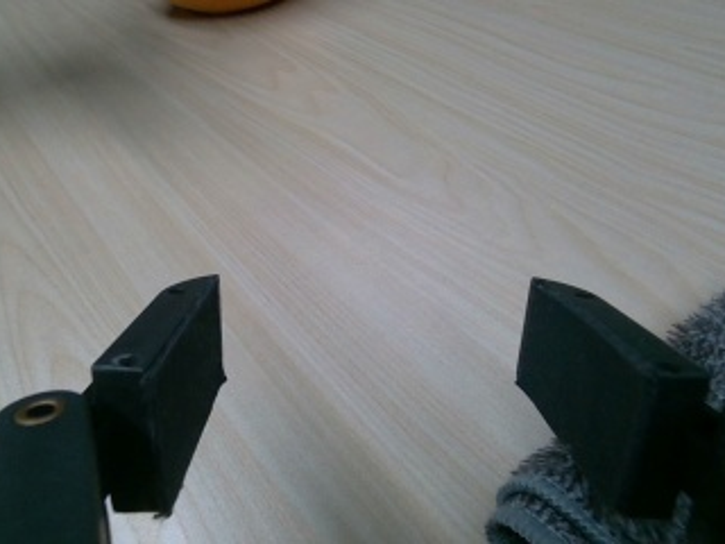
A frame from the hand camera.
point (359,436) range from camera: 0.151m.
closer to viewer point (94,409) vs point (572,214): Point (94,409).
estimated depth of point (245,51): 0.325m.
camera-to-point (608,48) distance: 0.297m.
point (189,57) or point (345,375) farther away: Point (189,57).
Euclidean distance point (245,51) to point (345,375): 0.254m.
